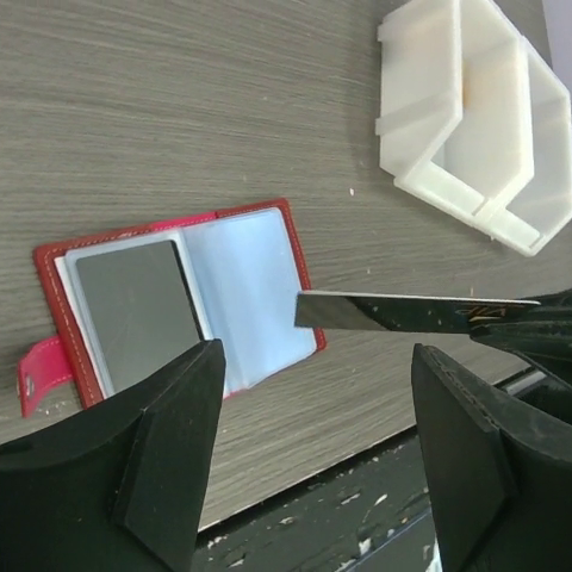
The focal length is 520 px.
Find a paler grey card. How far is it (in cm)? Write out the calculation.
Pixel: (137, 298)
Edges: (93, 326), (191, 298)
Apparent size = sqrt((191 - 93)**2 + (326 - 298)**2) = 102 px
Physical size ~ 5.1 cm
Depth = focal length * physical size / apparent size = 520 * 5.1 / 102 = 26.0 cm
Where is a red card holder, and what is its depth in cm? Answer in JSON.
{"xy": [56, 364], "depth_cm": 22.9}
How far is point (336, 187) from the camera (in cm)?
38.4
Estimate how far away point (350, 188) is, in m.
0.396
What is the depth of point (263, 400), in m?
0.314
